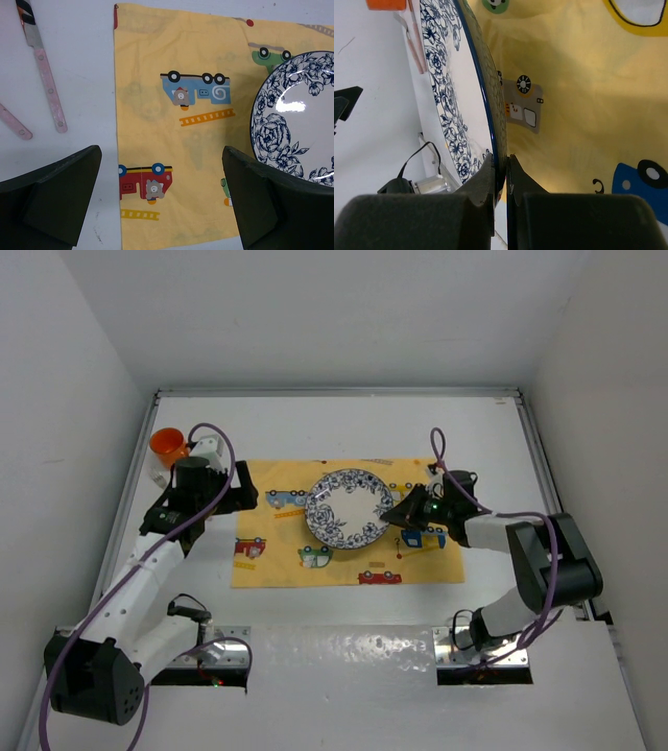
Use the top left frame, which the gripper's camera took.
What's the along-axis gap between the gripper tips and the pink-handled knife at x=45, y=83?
About 13.5 centimeters
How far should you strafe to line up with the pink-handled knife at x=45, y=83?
Left: 15.7 centimeters
